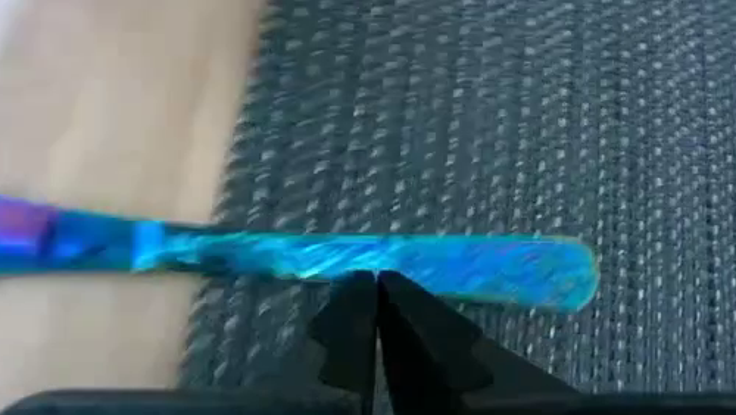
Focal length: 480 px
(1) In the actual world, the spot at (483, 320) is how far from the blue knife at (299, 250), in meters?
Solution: approx 0.055 meters
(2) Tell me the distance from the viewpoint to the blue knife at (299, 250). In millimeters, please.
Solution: Approximately 120 millimeters.
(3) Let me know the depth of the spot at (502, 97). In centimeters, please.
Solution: Roughly 15.5 centimeters.
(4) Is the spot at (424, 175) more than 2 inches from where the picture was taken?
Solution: Yes.
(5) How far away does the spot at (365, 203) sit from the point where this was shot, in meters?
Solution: About 0.132 meters.
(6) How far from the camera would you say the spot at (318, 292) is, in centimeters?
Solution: Maybe 12.2 centimeters.
